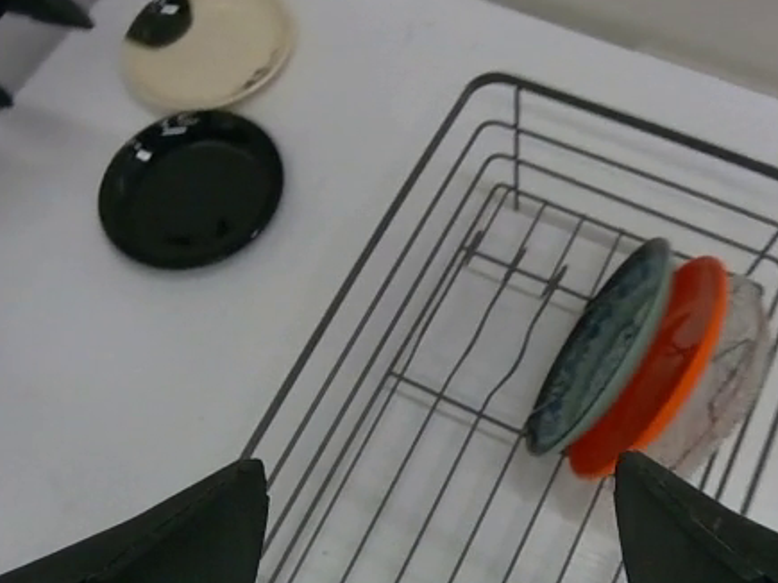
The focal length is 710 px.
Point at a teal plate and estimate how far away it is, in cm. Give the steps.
Location: (562, 414)
Endpoints: (543, 453), (667, 241)
Apparent size = √((667 − 543)² + (453 − 241)²) = 246 px
Actual size ≈ 14.2 cm
Depth = focal length × actual size / apparent size = 710 × 14.2 / 246 = 41.0 cm
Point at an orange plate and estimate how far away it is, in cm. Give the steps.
Location: (666, 378)
Endpoints: (596, 476), (723, 266)
Apparent size = √((723 − 596)² + (476 − 266)²) = 245 px
Actual size ≈ 13.4 cm
Depth = focal length × actual size / apparent size = 710 × 13.4 / 245 = 38.8 cm
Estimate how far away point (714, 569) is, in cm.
8.9
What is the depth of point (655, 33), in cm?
59.1
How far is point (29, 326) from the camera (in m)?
0.538
